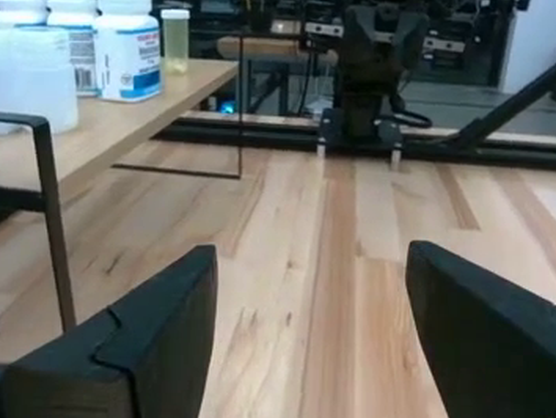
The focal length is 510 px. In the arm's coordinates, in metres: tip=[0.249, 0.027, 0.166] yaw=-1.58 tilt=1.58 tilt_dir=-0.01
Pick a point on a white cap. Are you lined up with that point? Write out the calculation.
White cap: at (170, 14)
Where the gripper would land, going straight down: below the image
Gap right in the image ≈ -0.103 m
Gap up in the image ≈ 0.409 m
Image right, in the arm's axes = (cos(yaw), sin(yaw)) = (cos(-1.58), sin(-1.58)) = (-0.009, -1.000)
Image up, in the arm's axes = (-sin(yaw), cos(yaw)) = (1.000, -0.009)
Move = gap right × image right + gap up × image up = -0.103 × (-0.009, -1.000) + 0.409 × (1.000, -0.009) = (0.410, 0.099) m
Target = tip + move = (0.249, 0.027) + (0.410, 0.099) = (0.659, 0.126) m
Distance to move = √(0.410² + 0.099²) = 0.422 m
Lined up (within 0.02 m)? 0.422 ≥ 0.02, so no
